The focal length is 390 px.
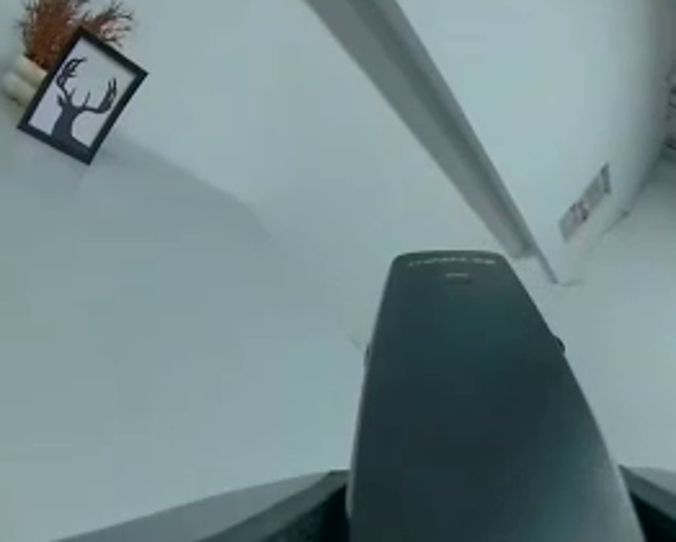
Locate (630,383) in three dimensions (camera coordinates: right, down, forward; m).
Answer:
(1.925, 0.774, 2.044)

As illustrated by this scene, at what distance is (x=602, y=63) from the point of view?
1.37m

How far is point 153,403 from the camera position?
1.179ft

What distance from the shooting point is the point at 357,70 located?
1124 millimetres

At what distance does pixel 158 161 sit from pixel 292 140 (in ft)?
1.23

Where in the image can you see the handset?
(491,494)

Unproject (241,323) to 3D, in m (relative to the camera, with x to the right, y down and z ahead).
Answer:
(-0.150, 0.080, 0.627)

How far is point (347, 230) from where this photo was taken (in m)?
1.49

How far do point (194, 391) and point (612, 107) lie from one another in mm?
2175

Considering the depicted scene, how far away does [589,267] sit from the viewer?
248.9 cm

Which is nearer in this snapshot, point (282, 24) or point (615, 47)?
point (282, 24)

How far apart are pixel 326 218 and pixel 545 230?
1.31 meters

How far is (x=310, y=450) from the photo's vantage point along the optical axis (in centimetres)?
43.7

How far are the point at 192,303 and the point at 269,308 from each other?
183 millimetres

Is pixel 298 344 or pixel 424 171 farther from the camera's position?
pixel 424 171

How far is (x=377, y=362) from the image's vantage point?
0.12 m

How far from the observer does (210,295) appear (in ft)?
2.11

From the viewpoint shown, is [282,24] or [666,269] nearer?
[282,24]
